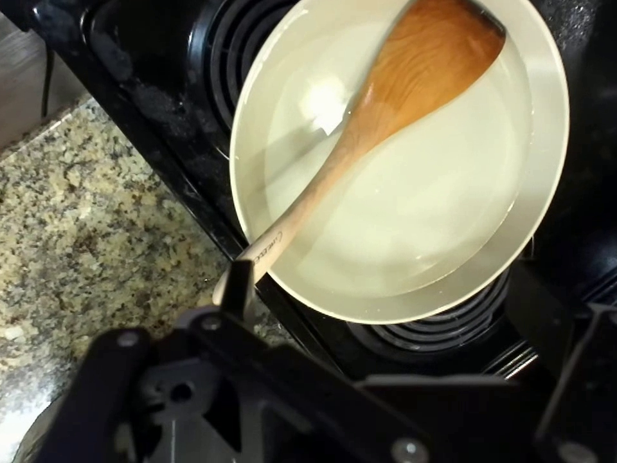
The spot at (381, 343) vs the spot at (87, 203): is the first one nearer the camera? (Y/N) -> N
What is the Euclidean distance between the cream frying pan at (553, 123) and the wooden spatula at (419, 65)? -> 130 mm
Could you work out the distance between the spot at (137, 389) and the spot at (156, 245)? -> 381 mm
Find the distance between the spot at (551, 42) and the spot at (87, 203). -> 417 mm
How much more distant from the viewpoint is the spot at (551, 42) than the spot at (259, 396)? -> 288 mm
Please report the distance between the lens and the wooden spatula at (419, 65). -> 382 mm
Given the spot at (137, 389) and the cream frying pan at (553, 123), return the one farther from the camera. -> the cream frying pan at (553, 123)
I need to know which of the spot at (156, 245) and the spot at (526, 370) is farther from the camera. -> the spot at (526, 370)
